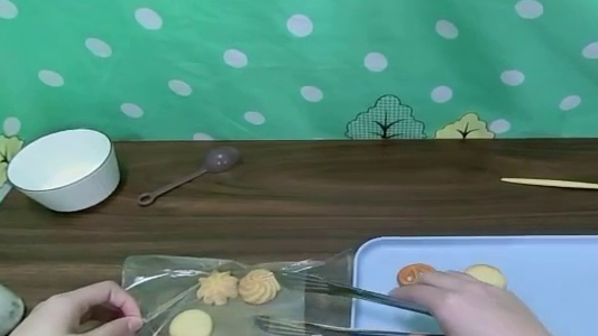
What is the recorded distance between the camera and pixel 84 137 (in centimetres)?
66.3

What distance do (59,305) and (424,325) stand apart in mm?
307

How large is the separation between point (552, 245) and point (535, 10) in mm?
261

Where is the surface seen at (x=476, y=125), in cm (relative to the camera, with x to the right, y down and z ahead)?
(22.9, -6.1, 65.0)

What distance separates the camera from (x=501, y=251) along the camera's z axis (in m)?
0.517

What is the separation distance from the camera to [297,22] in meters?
0.562

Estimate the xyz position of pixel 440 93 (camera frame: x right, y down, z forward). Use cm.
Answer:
(17.2, -10.1, 61.8)

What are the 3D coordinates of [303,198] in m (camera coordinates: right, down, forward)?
(0.007, 0.040, 0.624)

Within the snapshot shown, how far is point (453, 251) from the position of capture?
521 millimetres

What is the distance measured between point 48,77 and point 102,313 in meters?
0.346

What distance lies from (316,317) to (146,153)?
0.368 m

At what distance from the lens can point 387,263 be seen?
52.3 cm

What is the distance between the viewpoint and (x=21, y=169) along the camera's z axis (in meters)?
0.638

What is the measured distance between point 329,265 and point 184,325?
0.152 metres

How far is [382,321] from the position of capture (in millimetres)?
478

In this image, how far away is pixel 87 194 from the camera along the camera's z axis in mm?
643

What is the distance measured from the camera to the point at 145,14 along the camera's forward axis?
0.579 meters
